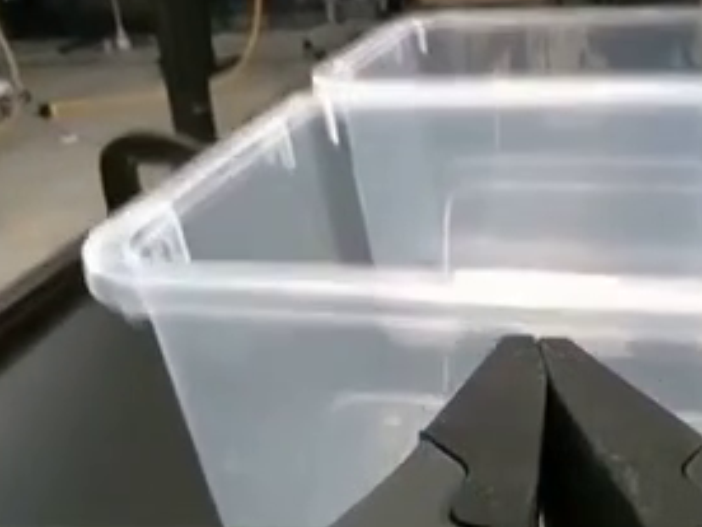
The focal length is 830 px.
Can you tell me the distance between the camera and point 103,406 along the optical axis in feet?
1.460

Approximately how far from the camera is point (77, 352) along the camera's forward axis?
0.499 metres

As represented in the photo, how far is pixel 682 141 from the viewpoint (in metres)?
0.335

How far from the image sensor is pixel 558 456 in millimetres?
85

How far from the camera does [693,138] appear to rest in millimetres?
333

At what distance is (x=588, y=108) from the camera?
342 millimetres

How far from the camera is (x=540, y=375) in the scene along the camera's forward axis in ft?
0.295

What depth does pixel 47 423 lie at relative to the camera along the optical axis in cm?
43.3
